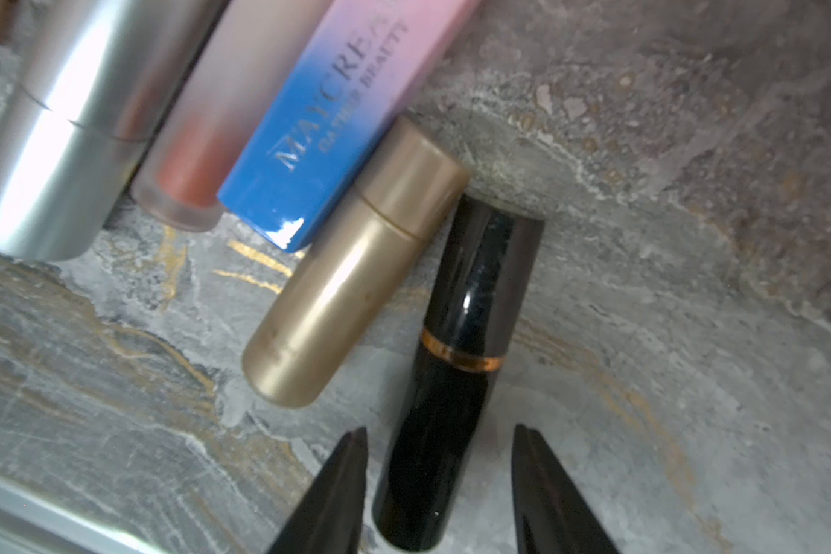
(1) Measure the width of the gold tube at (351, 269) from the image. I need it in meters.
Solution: 0.020 meters
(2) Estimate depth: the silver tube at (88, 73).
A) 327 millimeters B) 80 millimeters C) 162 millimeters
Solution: B
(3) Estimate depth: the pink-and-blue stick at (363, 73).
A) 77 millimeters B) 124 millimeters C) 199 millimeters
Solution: A
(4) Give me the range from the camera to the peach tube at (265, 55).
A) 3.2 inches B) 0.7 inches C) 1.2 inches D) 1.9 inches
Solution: A
